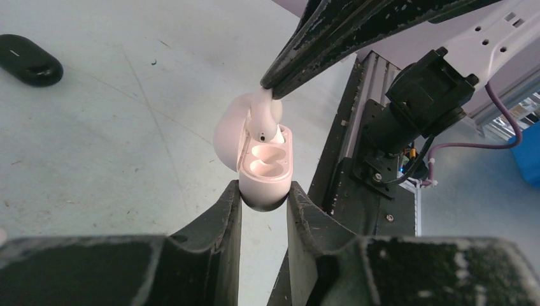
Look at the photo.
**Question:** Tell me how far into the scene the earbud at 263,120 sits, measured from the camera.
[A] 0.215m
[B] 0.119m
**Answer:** [B] 0.119m

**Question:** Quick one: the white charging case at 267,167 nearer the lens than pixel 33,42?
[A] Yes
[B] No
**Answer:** [A] Yes

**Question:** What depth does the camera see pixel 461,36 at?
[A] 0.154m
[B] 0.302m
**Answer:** [B] 0.302m

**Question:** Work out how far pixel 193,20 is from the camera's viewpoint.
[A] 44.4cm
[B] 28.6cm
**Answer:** [A] 44.4cm

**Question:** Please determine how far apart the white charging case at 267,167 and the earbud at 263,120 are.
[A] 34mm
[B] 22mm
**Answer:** [B] 22mm

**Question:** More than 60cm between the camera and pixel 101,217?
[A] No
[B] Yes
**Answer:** [A] No

